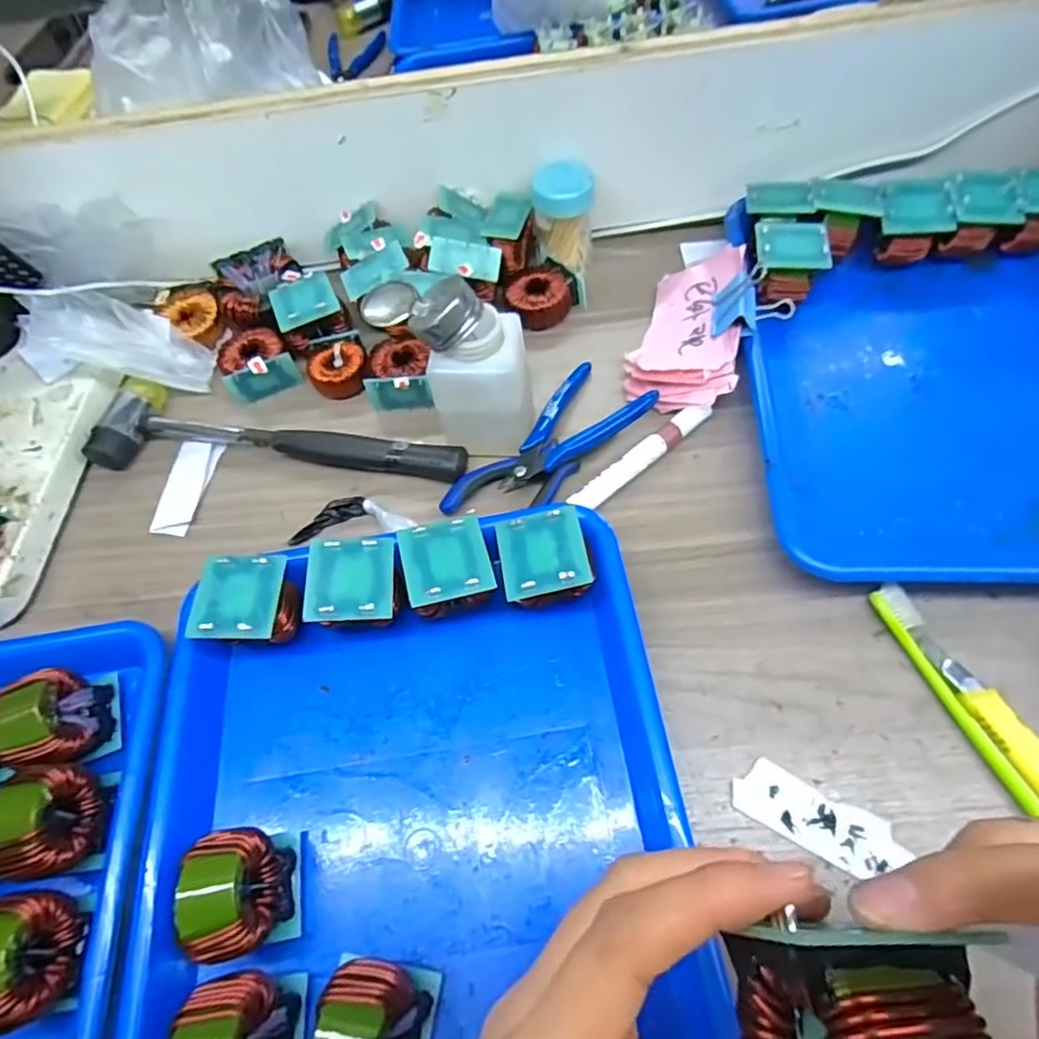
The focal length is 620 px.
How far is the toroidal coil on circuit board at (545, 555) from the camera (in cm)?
33.9
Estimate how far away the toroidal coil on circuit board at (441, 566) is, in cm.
34.5
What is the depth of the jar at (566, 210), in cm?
47.0
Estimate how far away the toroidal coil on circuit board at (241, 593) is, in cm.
34.6
